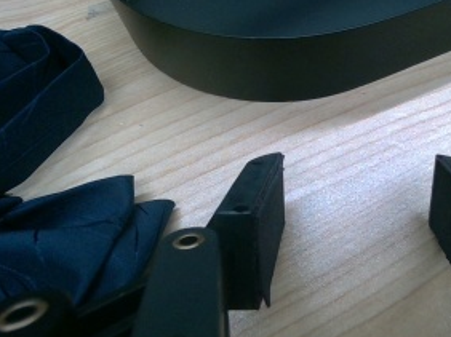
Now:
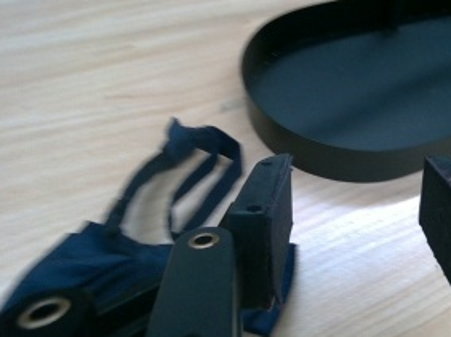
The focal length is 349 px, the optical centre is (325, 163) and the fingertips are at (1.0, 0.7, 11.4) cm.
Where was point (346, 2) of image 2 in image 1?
out of view
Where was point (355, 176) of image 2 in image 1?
[284, 93]
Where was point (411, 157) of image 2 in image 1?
[372, 49]
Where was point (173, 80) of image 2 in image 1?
out of view
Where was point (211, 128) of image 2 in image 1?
[39, 29]
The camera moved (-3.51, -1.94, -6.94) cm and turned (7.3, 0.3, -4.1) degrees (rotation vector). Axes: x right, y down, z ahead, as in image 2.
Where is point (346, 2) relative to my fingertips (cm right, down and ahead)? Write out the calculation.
Match in image 1: out of view, so can't triangulate
Depth ≈ 27.6 cm
Right of the camera ≈ 1.7 cm
Down from the camera ≈ -12.9 cm
From the fingertips = (right, down, depth) - fingertips = (1.7, -12.9, 27.6) - (1.0, 0.7, 11.4) = (0.7, -13.6, 16.2) cm
Between the fingers? no
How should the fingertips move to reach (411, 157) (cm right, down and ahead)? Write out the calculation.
Match in image 1: (372, 49)
Lens distortion: small
Corrected for the turn = (372, 49) rotated by (-7.3, -0.3, 4.1) degrees = (375, 100)
Parallax in y = 100 - 157 = -57 px
Pixels from centre = 100 - 163 = -63 px
Depth = (focal length × move down - pixels from centre × move ahead) / parallax = (349 × (-1.94) - (-63) × (-6.94)) / (-57) = (-677.06 - 437.22) / (-57) = -1114.28 / (-57) = 19.5 cm
Right of the camera = (x - centre x) × depth / focal length = (411 - 325) × 19.5 / 349 = 4.8 cm
Down from the camera = (y - centre y) × depth / focal length = (157 - 163) × 19.5 / 349 = -0.3 cm
From the fingertips = (right, down, depth) - fingertips = (4.8, -0.3, 19.5) - (1.0, 0.7, 11.4) = (3.8, -1.0, 8.1) cm
Between the fingers? no
